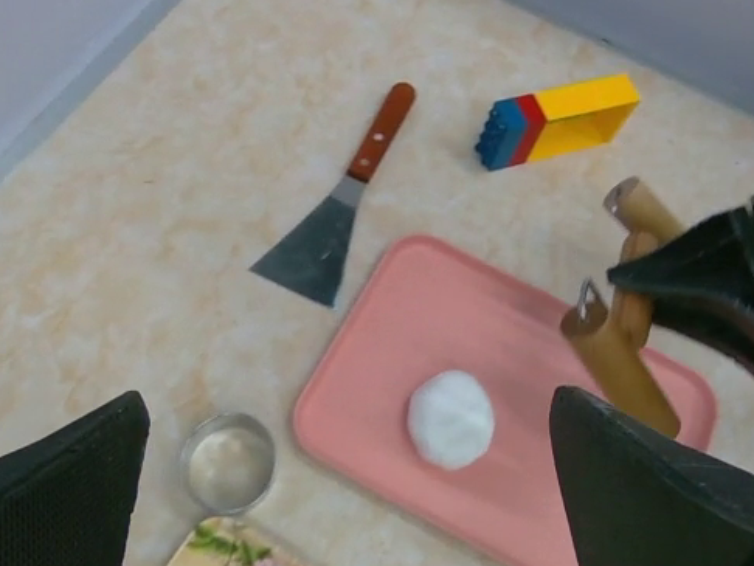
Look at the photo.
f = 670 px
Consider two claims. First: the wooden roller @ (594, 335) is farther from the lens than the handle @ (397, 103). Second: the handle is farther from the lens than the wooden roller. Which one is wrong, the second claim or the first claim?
the first claim

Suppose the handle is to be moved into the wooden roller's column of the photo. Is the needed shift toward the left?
no

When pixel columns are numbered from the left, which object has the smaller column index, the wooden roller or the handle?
the handle

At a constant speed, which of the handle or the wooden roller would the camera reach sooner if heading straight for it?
the wooden roller

